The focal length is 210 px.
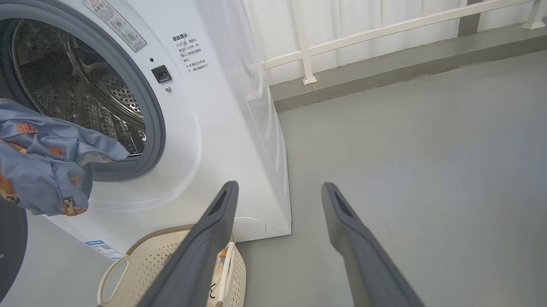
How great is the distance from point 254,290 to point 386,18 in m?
1.18

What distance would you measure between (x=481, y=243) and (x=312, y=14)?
97.7 cm

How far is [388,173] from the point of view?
1.969 ft

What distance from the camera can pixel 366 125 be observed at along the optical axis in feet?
2.60

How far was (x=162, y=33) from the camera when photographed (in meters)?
0.26

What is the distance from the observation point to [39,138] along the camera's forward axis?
0.26 metres

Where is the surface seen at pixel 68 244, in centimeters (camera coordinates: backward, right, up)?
(-77.6, -79.9, -35.7)

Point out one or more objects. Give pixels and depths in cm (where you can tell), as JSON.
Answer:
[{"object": "white railing", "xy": [342, 42], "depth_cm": 96.9}, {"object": "washing machine door", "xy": [9, 243]}, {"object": "blue label", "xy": [102, 248], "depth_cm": 57.5}]

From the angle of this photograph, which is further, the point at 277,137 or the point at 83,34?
the point at 277,137

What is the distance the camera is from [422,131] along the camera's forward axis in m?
0.68

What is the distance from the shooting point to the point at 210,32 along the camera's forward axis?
263 millimetres

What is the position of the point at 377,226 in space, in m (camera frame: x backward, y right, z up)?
(-0.496, 0.248, -0.174)

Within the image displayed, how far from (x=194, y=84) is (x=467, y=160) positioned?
69.7 cm

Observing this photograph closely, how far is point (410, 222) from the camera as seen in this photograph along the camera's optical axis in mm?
478

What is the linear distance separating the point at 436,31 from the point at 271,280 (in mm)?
1314

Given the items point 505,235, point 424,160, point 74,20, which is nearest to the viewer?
point 74,20

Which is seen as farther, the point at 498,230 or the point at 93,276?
the point at 93,276

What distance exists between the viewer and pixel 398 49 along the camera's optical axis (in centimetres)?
105.4
